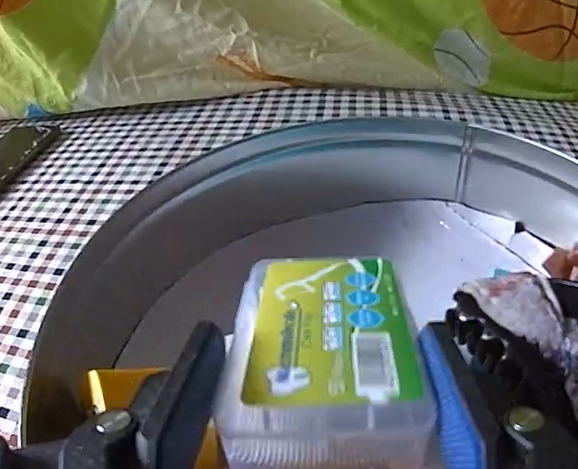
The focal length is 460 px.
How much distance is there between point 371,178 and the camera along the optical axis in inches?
9.97

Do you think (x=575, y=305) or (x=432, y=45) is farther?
(x=432, y=45)

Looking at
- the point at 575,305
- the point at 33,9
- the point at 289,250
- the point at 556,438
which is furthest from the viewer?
the point at 33,9

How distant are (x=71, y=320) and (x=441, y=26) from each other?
0.370 m

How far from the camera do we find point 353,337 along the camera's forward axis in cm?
10.4

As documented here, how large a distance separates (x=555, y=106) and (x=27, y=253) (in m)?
0.489

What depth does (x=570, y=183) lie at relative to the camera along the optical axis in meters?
0.200

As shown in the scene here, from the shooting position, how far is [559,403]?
0.371 feet

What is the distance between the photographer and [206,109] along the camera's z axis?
41.0cm

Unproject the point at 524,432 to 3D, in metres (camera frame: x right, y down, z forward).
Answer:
(0.042, 0.037, 0.069)

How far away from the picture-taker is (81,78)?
38.1cm

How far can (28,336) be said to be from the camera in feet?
0.705

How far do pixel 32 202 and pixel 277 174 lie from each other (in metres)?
0.207

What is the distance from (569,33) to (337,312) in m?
0.394

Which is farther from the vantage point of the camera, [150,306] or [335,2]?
[335,2]

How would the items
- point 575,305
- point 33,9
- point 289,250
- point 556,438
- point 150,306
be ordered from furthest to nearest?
point 33,9
point 289,250
point 150,306
point 575,305
point 556,438

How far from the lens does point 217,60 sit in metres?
0.398

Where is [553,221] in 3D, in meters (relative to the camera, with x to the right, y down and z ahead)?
(0.145, -0.006, 0.220)

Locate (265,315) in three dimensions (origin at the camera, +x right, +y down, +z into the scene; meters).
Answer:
(-0.006, 0.020, 0.110)

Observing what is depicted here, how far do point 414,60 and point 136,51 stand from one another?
26.0 cm

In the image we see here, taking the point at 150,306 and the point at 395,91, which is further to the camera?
the point at 395,91

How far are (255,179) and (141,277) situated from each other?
77 millimetres

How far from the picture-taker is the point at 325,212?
0.862ft
